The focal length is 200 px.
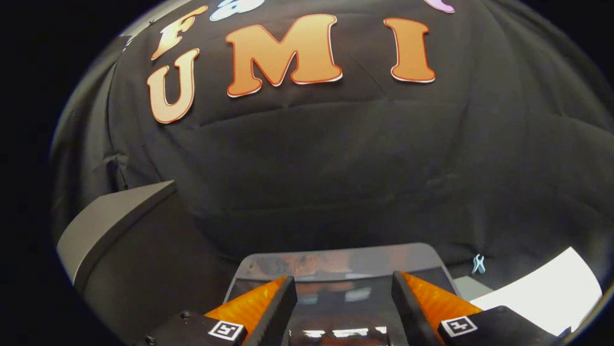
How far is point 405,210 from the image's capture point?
72.5cm

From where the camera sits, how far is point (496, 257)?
74.7cm

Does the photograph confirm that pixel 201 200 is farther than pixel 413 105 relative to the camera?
Yes

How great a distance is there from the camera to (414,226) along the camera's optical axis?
751 mm

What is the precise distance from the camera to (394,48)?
0.51 m

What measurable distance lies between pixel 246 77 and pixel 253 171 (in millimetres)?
376

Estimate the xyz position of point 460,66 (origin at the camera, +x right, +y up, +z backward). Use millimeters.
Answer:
(539, 500, -489)

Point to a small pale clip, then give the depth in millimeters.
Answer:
(478, 264), 769 millimeters

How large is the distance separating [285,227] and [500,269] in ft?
4.51

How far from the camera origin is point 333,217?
2.468 ft

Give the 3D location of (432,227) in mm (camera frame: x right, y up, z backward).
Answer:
(559, -277, -751)

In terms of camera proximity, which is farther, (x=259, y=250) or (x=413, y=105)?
(x=259, y=250)

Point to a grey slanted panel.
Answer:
(113, 220)

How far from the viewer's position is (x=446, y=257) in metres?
0.82

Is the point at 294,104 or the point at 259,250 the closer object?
the point at 294,104

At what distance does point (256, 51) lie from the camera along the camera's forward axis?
0.54 metres

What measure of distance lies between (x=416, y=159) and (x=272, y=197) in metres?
0.55

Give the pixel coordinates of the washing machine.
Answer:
(338,263)

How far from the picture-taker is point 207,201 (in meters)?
0.77

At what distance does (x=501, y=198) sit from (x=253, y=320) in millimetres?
1134
